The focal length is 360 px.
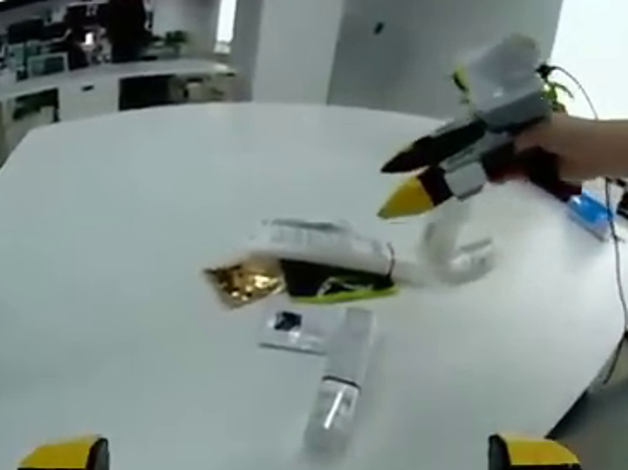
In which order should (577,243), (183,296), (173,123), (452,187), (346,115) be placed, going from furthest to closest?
(346,115)
(173,123)
(577,243)
(183,296)
(452,187)

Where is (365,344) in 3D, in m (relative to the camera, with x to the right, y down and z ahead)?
(0.040, 0.083, 0.268)

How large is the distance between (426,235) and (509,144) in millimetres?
201

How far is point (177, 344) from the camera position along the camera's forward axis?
269 millimetres

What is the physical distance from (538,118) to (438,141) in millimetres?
107

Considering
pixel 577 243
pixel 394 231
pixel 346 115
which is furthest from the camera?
pixel 346 115

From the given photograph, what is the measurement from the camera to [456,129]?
331mm

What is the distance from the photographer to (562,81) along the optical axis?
5.819 feet

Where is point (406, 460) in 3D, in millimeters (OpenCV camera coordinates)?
(68, 153, 209)

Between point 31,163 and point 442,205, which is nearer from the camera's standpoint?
point 442,205

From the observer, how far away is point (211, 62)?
278.4 cm

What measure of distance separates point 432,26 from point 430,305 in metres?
2.930

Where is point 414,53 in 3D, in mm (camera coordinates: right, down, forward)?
(866, -1561, 2729)

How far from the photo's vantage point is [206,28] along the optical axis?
476.6 cm

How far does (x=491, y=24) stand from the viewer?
2.087 m

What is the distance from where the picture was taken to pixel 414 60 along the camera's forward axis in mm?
2749

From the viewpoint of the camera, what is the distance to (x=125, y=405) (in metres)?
0.209

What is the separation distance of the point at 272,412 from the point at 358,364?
0.071 meters

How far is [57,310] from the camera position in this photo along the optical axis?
271mm

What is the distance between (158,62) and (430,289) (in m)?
3.185

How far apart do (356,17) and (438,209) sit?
11.302 feet

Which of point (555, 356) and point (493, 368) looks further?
point (555, 356)

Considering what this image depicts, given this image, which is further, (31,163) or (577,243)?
(577,243)
